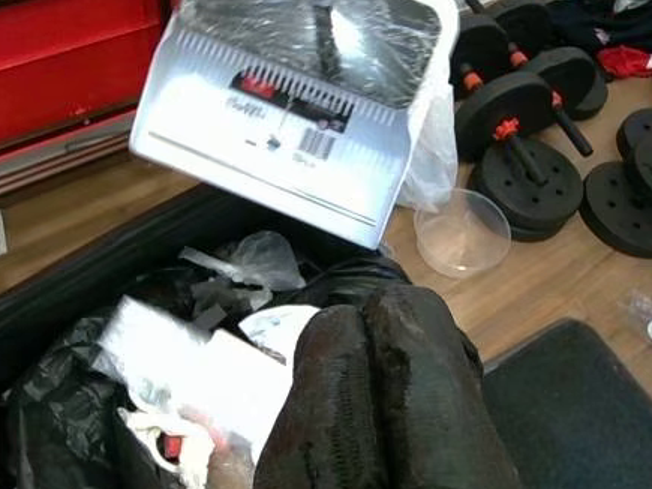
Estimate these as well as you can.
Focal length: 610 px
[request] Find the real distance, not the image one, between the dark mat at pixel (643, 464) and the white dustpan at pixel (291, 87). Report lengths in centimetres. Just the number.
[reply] 75.6
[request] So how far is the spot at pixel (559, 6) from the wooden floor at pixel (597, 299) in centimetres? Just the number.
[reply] 73.3
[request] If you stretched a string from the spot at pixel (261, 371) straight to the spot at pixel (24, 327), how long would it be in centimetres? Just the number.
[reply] 24.0
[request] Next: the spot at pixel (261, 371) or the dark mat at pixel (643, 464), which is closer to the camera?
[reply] spot at pixel (261, 371)
